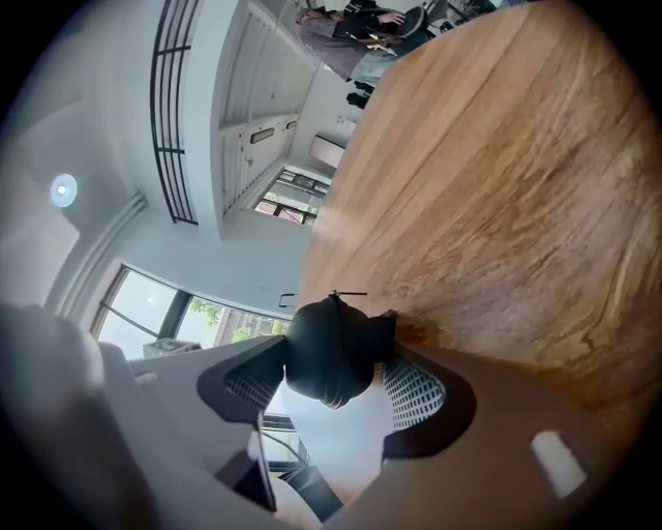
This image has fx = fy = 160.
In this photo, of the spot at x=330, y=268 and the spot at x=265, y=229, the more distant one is the spot at x=265, y=229.
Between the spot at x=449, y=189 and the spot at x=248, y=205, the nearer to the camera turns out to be the spot at x=449, y=189.
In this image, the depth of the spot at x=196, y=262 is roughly 2.22m.
